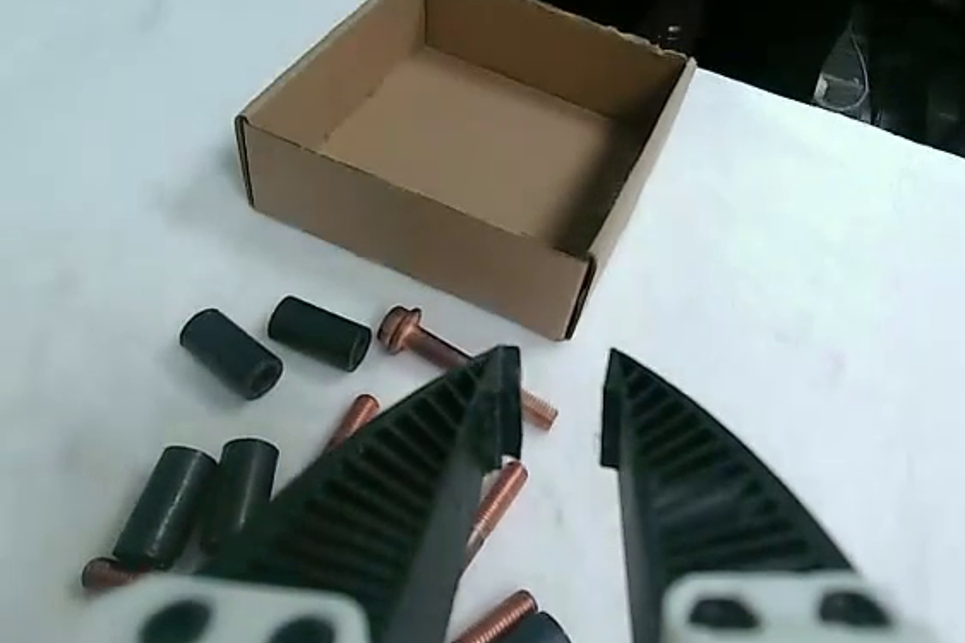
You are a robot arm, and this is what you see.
[request] what is distance between the bolts at (429, 340) and the box at (412, 232)
Measure in centimeters.
[reply] Roughly 4.2 cm
[request] Figure out the length of the sleeves at (230, 354). Measure in centimeters.
[reply] Roughly 3.7 cm
[request] Let's figure out how wide the sleeves at (230, 354) is. Measure in centimeters.
[reply] Roughly 1.8 cm
